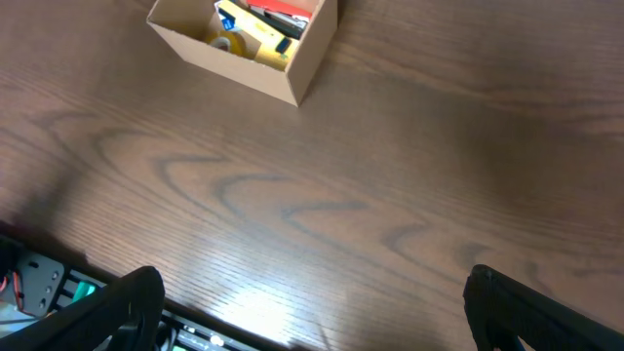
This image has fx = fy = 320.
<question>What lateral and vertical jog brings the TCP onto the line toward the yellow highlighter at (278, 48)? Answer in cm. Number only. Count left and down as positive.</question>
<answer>(+4.5, -4.9)</answer>
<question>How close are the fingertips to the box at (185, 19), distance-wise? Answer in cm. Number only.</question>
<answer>44.0</answer>
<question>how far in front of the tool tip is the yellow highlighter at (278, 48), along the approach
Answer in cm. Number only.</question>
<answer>39.1</answer>
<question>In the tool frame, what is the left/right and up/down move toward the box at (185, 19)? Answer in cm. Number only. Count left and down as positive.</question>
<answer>(+16.9, -8.4)</answer>
